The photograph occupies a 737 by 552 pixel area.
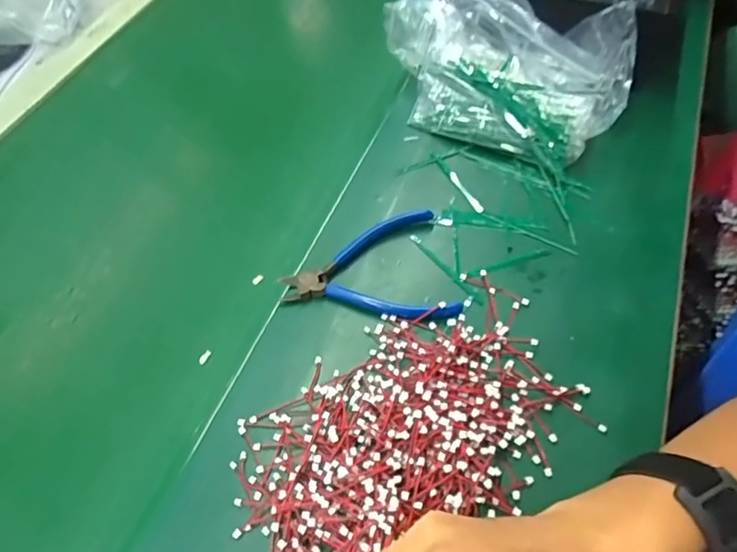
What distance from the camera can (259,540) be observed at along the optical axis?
349 mm

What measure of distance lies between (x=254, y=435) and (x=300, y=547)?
3.21 inches

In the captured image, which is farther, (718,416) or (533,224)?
(533,224)

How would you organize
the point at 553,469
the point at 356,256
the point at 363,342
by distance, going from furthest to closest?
1. the point at 356,256
2. the point at 363,342
3. the point at 553,469

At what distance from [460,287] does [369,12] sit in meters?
0.85

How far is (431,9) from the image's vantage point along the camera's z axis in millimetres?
562

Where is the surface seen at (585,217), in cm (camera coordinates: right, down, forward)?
(19.1, -5.2, 49.0)

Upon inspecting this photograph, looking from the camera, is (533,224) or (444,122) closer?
(533,224)

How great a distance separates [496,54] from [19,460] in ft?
2.24

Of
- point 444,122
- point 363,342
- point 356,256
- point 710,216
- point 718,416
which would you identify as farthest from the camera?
point 710,216

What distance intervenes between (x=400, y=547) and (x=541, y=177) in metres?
0.38

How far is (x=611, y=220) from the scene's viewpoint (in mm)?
485

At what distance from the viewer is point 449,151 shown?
1.823 ft

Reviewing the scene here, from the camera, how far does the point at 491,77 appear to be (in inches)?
21.32

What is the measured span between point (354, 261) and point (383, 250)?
0.091 ft

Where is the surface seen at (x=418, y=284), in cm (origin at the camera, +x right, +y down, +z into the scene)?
(4.1, 0.7, 45.6)

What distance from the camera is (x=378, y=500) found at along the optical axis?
346 mm

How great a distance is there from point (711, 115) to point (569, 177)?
66.0cm

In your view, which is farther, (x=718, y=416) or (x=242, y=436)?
(x=242, y=436)

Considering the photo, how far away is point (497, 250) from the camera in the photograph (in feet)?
1.56

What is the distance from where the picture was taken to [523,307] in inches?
17.36

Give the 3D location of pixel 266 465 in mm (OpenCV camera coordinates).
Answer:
(-69, 128, 375)

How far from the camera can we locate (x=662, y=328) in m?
0.42
